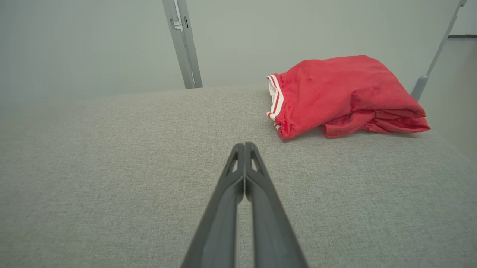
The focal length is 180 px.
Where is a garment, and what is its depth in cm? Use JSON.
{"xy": [343, 95], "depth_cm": 24.2}
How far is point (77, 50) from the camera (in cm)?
57.2
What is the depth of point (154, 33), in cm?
56.2
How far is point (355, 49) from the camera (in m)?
0.63
